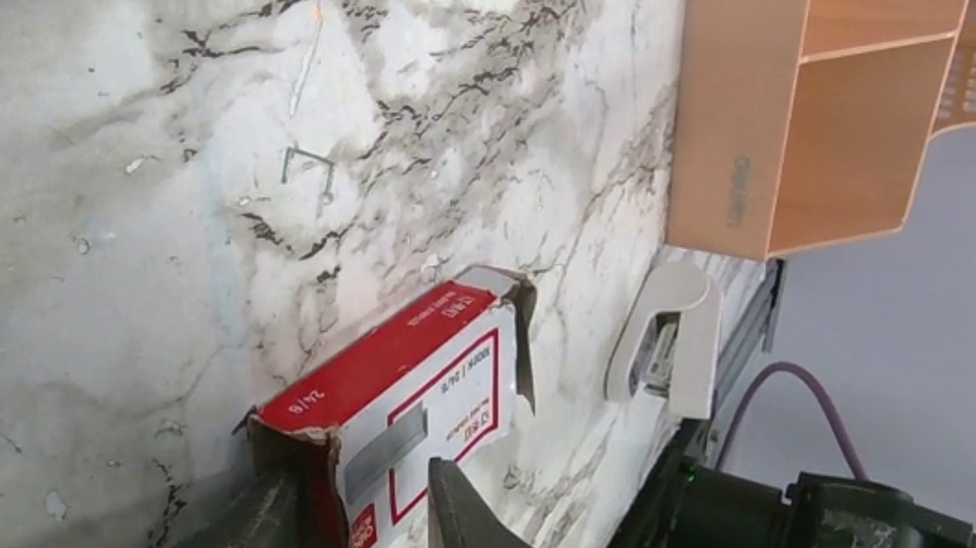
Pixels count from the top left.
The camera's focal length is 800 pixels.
The side offset from the fingertips to the box at (403, 403) works out to 0.7 cm right.
Looking down the gripper's axis, the fingertips are behind the box at (403, 403) by 1.2 cm.
